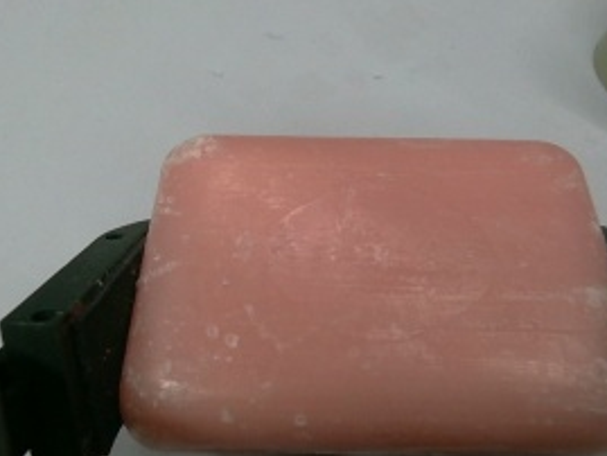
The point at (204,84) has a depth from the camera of 5.8 in.
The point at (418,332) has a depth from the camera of 2.6 in.
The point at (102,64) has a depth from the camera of 6.0 in.
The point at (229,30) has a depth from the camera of 6.2 in.
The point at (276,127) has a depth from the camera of 5.4 in.
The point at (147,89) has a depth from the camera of 5.8 in.
